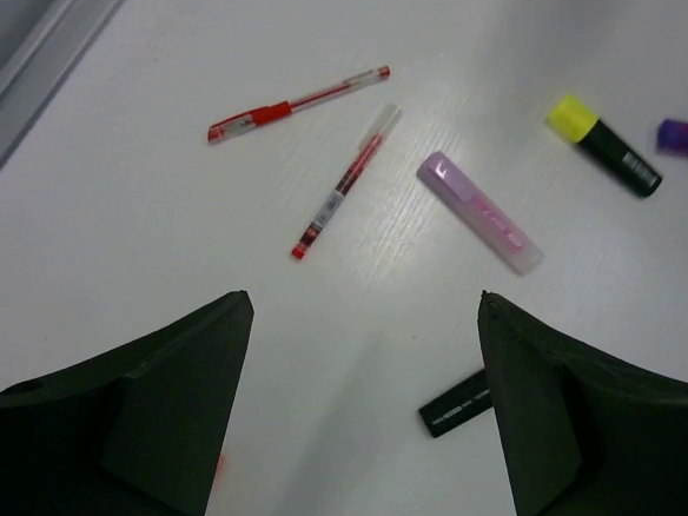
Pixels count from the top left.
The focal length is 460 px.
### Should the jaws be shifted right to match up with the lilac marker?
Yes.

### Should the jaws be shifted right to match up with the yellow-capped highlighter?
Yes.

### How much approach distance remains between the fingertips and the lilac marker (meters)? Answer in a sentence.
Along the tool axis, the lilac marker sits beyond the tool tip by 0.164 m.

